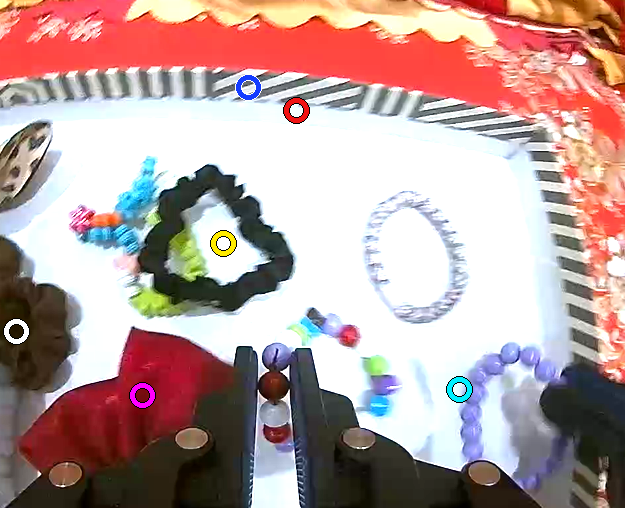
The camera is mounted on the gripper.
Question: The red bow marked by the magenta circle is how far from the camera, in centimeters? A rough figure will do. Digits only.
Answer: 13

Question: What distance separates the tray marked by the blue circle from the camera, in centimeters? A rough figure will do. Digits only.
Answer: 18

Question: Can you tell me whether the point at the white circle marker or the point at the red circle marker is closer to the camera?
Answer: point at the white circle marker

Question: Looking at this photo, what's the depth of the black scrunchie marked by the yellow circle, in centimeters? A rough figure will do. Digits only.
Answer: 18

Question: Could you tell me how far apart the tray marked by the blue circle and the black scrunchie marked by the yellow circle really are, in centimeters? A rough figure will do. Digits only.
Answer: 7

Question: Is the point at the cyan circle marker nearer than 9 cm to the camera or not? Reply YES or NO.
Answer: NO.

